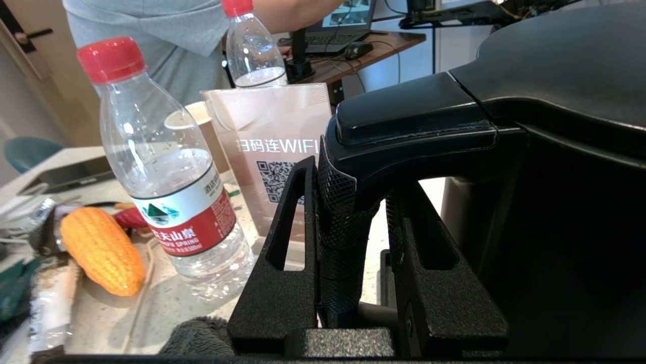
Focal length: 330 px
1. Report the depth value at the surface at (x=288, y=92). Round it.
22 centimeters
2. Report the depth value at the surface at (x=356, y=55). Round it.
104 centimeters
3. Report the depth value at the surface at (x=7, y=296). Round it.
30 centimeters
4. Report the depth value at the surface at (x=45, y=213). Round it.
36 centimeters
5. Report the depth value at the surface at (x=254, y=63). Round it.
37 centimeters
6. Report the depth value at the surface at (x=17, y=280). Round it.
31 centimeters
